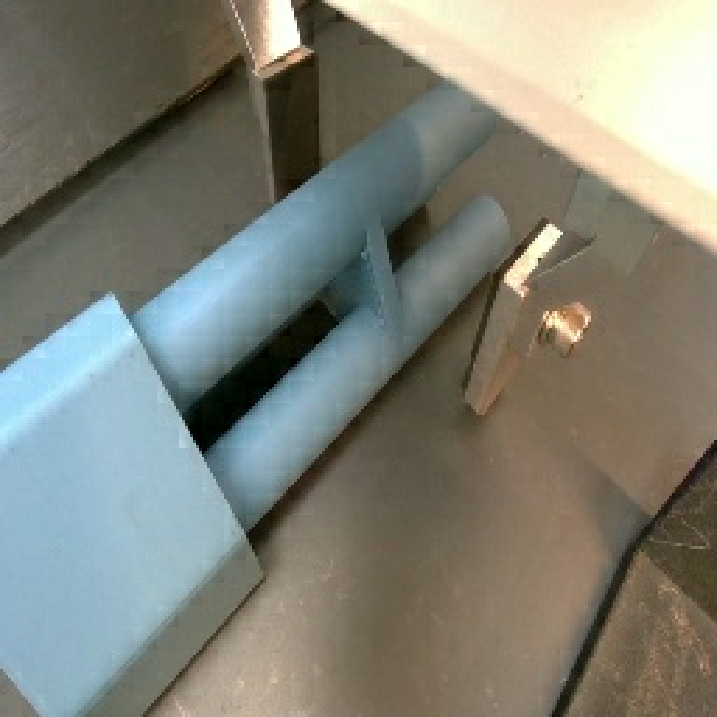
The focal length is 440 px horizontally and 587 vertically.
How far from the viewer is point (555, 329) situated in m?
0.11

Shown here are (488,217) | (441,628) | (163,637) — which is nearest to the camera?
(163,637)

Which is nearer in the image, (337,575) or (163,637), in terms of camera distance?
(163,637)

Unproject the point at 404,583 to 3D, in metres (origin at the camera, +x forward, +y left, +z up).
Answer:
(0.118, -0.015, -0.045)

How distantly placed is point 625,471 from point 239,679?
0.12 meters

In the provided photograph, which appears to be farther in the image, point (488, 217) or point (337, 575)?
point (488, 217)

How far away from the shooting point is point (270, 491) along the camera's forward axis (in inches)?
4.29

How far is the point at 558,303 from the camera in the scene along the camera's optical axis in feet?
0.34

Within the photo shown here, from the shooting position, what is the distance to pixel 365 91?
19.8 cm

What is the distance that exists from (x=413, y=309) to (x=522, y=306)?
0.03 meters

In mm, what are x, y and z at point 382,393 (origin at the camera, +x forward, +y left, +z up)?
(140, -10, -8)

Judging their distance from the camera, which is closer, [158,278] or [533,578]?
[533,578]

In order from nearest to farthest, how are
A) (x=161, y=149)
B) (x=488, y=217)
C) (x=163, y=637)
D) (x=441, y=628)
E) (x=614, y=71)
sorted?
(x=614, y=71) < (x=163, y=637) < (x=441, y=628) < (x=488, y=217) < (x=161, y=149)

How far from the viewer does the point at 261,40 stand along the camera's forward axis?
13.4 cm

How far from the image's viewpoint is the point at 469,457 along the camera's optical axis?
131 millimetres

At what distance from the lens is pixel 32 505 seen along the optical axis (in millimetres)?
73

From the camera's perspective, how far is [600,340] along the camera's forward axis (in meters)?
0.15

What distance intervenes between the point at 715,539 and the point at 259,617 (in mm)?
114

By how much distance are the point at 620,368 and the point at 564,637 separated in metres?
0.07

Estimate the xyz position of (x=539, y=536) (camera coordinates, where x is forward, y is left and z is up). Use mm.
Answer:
(122, -53, -37)

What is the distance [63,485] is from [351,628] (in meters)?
0.07

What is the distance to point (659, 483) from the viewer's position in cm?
12.7
